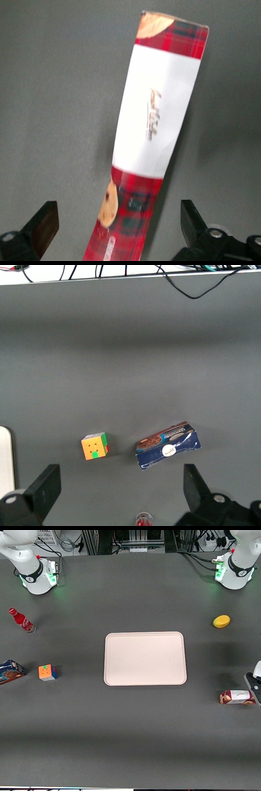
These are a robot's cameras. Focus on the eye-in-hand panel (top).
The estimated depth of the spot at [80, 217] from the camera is 23.1 cm.
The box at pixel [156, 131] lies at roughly 13.9 cm from the camera.
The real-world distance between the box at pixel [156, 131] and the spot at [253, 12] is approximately 14.9 cm.
